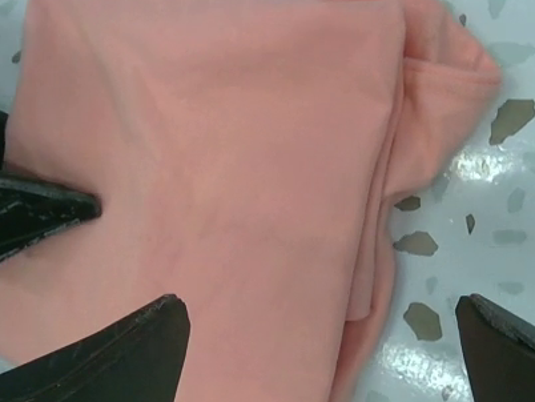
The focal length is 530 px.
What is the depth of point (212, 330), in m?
0.27
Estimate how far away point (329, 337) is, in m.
0.24
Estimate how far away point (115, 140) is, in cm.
27.1
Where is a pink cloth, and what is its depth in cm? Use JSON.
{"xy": [248, 129], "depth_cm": 24.7}
